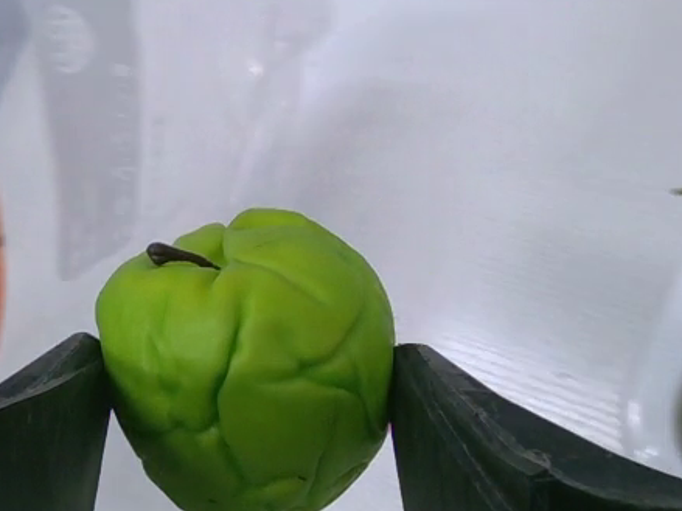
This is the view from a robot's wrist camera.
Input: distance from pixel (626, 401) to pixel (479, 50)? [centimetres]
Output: 30.9
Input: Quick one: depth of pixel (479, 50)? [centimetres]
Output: 48.6
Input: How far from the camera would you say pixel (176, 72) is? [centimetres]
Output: 59.4
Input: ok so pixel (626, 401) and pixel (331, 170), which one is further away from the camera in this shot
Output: pixel (331, 170)
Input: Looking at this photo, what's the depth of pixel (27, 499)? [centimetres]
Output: 8.9
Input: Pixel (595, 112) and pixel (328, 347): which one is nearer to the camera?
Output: pixel (328, 347)
